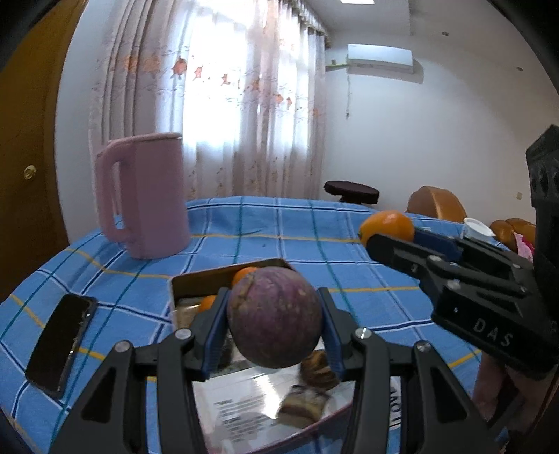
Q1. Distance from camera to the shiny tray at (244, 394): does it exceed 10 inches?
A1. Nope

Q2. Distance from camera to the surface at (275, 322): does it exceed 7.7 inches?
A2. Nope

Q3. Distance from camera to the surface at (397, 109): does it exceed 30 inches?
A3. Yep

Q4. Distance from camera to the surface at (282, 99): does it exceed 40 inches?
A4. Yep

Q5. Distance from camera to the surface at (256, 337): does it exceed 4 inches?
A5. Nope

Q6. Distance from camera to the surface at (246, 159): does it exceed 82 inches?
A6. Nope

